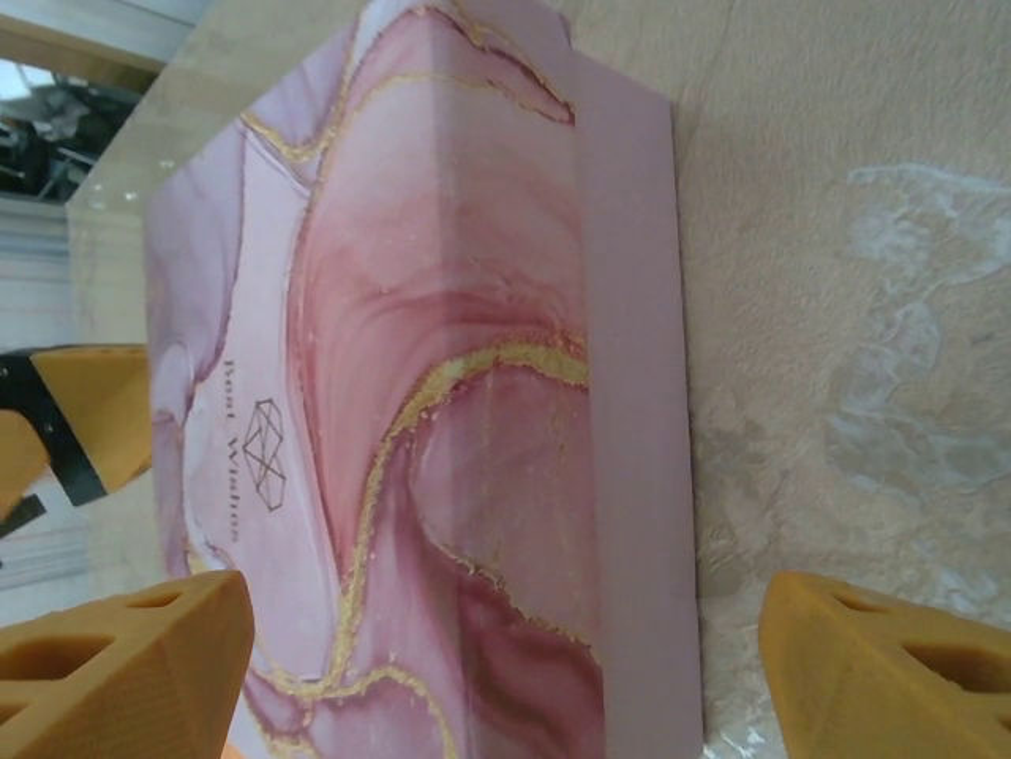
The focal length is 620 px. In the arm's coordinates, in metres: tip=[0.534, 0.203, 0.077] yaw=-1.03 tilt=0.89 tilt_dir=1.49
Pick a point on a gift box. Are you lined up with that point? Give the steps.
Gift box: at (419, 396)
Going straight down, the gripper lands at: (517, 596)
Offset right in the picture ≈ -0.010 m
Offset up in the picture ≈ 0.030 m
Picture right, in the arm's axes = (cos(yaw), sin(yaw)) = (cos(-1.03), sin(-1.03)) = (0.515, -0.857)
Picture up, in the arm's axes = (-sin(yaw), cos(yaw)) = (0.857, 0.515)
Move = offset right * picture right + offset up * picture up = -0.010 * (0.515, -0.857) + 0.030 * (0.857, 0.515) = (0.021, 0.024) m
Target = tip + move = (0.534, 0.203) + (0.021, 0.024) = (0.555, 0.227) m
Length of the move = sqrt(0.021^2 + 0.024^2) = 0.032 m
Lined up (within 0.02 m)? 0.032 >= 0.02, so no
